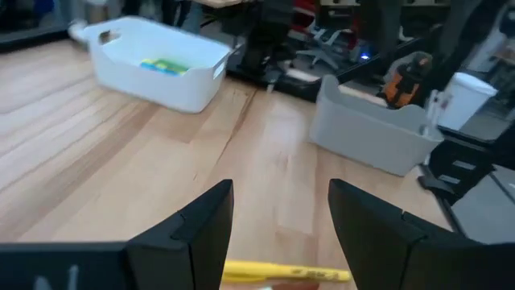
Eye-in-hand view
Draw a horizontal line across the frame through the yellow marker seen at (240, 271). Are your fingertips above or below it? above
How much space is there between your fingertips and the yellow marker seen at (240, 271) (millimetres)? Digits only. 149
